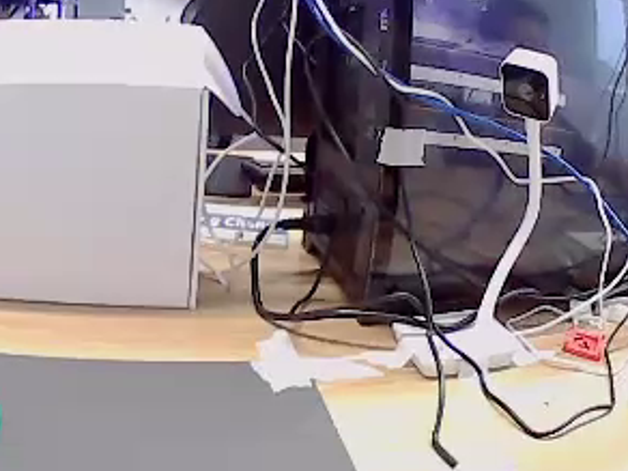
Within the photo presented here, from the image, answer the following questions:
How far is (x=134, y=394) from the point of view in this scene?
38.7cm

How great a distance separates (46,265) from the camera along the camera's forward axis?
1.588 ft

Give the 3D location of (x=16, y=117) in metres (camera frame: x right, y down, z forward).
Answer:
(-0.231, -0.094, 0.431)

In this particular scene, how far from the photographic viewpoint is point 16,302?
0.486m

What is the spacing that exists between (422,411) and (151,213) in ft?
0.888

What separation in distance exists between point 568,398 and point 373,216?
0.249 meters

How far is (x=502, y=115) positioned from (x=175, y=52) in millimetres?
296

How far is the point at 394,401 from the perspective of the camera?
1.359 feet

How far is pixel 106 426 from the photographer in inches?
13.62

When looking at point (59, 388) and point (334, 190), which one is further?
point (334, 190)

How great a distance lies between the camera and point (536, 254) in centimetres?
57.8

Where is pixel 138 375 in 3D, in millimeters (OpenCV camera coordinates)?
(-121, 100, 410)

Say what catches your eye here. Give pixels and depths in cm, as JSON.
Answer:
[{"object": "computer tower", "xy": [476, 48], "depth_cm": 48.9}, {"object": "stand", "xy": [525, 91], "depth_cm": 43.2}]

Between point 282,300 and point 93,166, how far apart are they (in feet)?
0.692

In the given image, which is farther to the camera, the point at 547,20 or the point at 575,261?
the point at 575,261

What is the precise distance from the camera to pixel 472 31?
483 millimetres

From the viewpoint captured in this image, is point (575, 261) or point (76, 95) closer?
point (76, 95)

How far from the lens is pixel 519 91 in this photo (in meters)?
0.436
